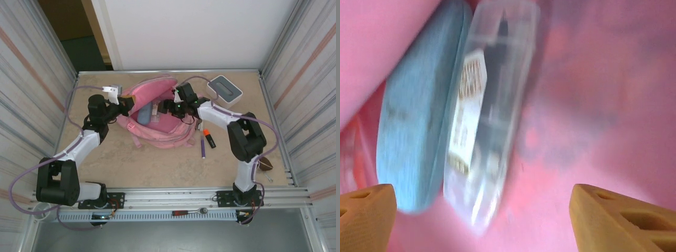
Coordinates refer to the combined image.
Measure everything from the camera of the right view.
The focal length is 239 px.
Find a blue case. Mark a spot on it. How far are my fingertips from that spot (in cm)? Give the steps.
Where the fingertips would meet: at (483, 195), depth: about 9.4 cm
Blue case: at (412, 117), depth: about 15.7 cm
Ahead = object depth - fingertip depth = 15.7 - 9.4 = 6.3 cm
Right of the fingertips: about -4.6 cm
Down from the fingertips: about -2.9 cm
Distance = sqrt(ahead^2 + right^2 + down^2) = sqrt(6.3^2 + (-4.6)^2 + (-2.9)^2) = 8.3 cm
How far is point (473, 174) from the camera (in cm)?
14.3
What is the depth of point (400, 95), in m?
0.164
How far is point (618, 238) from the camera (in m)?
0.063
